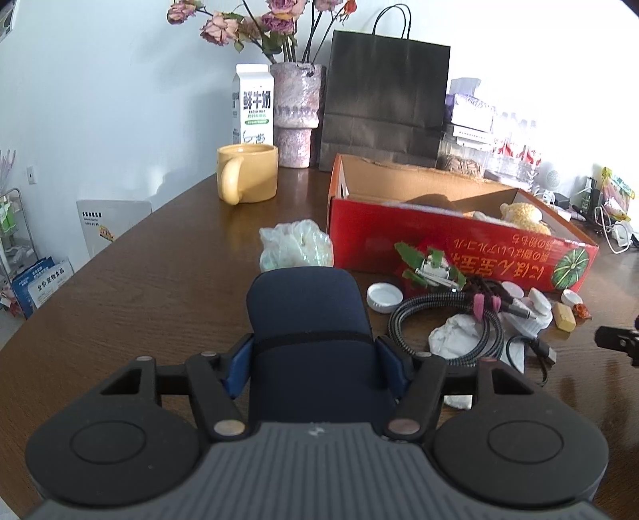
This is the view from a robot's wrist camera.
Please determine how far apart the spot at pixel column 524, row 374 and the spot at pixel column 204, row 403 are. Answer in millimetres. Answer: 222 millimetres
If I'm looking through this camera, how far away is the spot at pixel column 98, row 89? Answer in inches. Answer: 26.2 inches
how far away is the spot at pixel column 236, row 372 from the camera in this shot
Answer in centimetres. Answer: 10.3 centimetres
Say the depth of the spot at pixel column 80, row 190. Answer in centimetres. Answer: 87.0 centimetres
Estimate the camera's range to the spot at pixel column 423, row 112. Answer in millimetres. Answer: 537 millimetres
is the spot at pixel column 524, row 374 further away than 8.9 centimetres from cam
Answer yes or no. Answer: Yes
